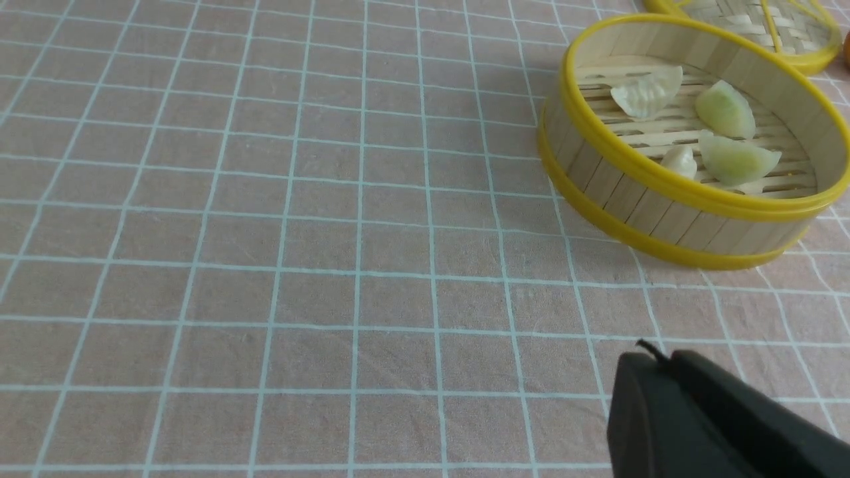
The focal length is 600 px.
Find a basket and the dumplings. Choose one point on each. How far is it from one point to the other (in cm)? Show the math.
Basket: pixel (665, 182), depth ≈ 37.4 cm
Dumplings: pixel (725, 110), depth ≈ 46.0 cm
Gap across the image ≈ 10.2 cm
Depth gap = 46.0 − 37.4 = 8.6 cm
Total distance = √(gap across the image² + depth gap²) = √(10.2² + 8.6²) = 13.3 cm
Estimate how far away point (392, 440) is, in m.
0.31
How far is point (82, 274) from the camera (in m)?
0.34
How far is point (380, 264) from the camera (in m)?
0.38
